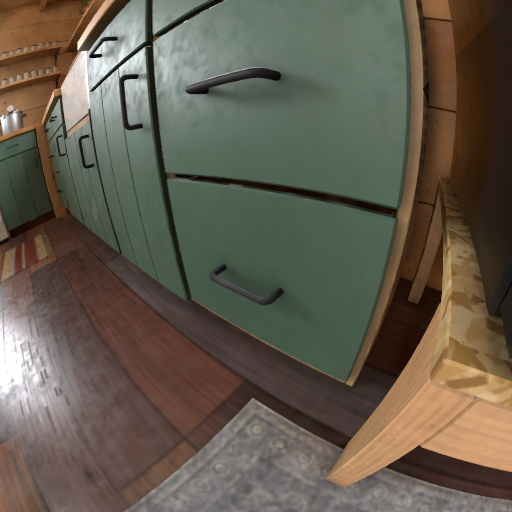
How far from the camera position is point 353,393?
0.45 meters

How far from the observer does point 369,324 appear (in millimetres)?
297

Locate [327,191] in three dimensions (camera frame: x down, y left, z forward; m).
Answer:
(-0.071, -0.078, 0.257)

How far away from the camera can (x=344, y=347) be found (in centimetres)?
33.9

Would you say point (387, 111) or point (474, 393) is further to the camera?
point (387, 111)

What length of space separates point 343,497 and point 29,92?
3454 mm

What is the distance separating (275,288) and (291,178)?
0.17 meters

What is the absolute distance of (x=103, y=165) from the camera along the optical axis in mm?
640

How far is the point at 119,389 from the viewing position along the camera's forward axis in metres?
0.47

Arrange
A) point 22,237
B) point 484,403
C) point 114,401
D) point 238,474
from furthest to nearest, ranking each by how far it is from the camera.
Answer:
point 22,237, point 114,401, point 238,474, point 484,403

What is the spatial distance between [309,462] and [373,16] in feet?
2.05

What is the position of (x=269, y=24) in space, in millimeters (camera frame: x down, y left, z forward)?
(-262, -15, 193)

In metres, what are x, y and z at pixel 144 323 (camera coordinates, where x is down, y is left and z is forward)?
(0.202, 0.334, 0.670)

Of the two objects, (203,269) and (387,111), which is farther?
(203,269)

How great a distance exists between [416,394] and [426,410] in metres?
0.02

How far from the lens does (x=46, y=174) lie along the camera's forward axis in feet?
4.97

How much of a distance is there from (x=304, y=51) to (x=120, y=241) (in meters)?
0.82

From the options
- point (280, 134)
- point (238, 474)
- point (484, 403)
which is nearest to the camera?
point (484, 403)

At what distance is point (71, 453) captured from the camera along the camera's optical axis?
11.83 inches

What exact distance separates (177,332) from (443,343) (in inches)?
25.32

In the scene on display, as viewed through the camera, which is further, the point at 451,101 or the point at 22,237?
the point at 22,237

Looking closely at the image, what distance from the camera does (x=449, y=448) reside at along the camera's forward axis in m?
0.11

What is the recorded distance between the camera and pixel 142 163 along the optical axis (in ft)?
1.56
